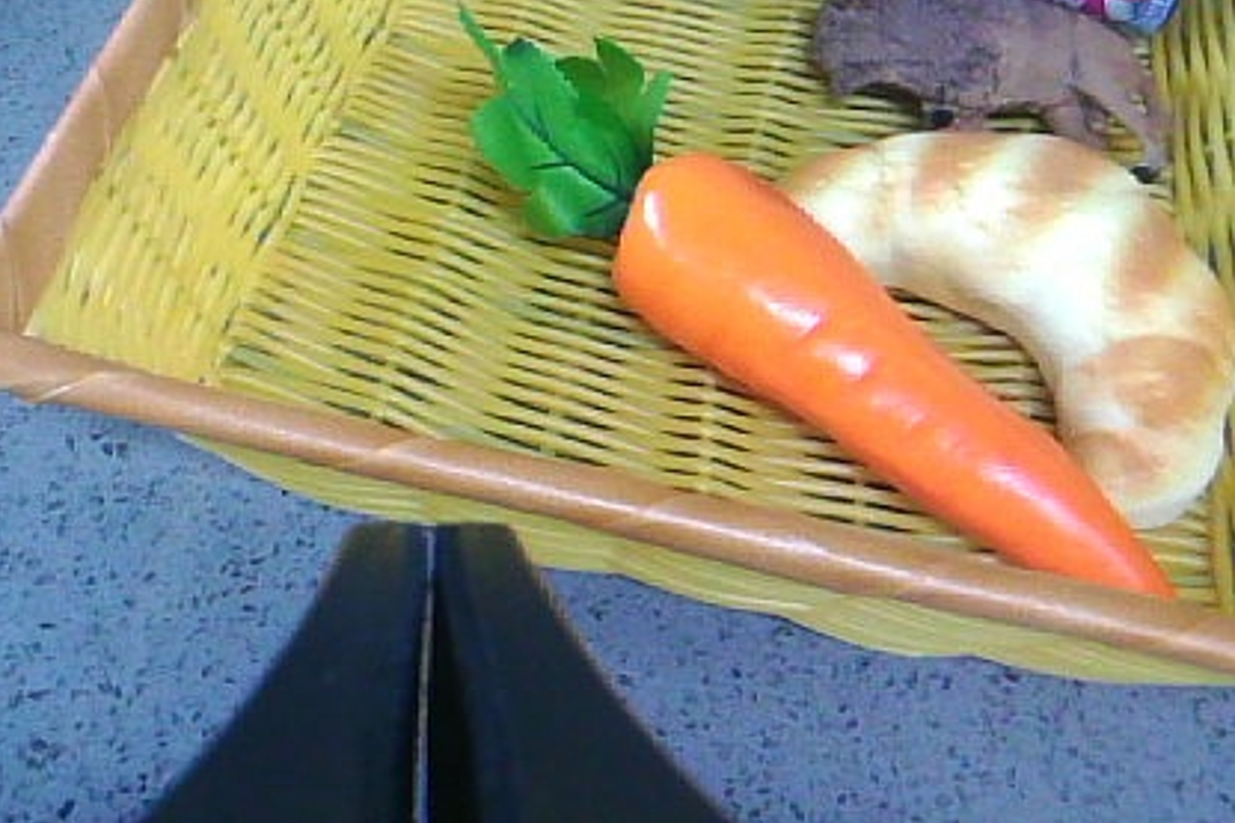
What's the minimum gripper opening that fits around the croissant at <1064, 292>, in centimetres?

4.7 centimetres

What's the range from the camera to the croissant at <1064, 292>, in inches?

12.5 inches

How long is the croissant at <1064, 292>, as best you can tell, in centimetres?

9.3 centimetres

